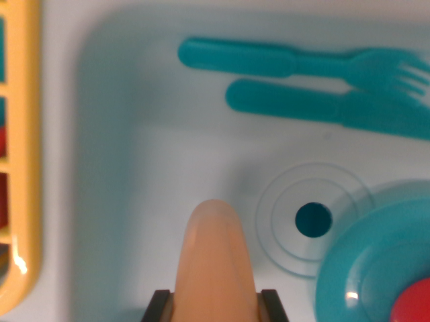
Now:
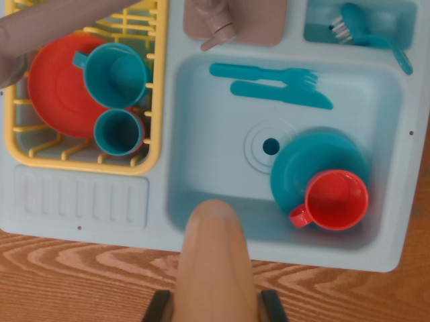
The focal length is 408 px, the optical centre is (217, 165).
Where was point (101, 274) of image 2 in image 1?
out of view
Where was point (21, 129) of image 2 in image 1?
out of view
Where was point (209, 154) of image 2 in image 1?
[181, 235]
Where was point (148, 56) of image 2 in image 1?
out of view
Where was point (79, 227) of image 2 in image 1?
out of view
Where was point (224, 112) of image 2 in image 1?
[213, 147]
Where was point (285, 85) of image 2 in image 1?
[350, 88]
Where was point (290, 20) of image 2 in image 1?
out of view
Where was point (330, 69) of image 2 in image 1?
out of view
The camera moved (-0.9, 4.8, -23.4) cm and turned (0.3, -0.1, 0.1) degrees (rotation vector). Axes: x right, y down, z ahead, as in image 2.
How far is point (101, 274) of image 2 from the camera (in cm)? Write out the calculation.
Match in image 1: out of view, so can't triangulate
Depth ≈ 52.2 cm
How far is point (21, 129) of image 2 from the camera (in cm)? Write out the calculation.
Match in image 1: out of view, so can't triangulate
Depth ≈ 38.0 cm
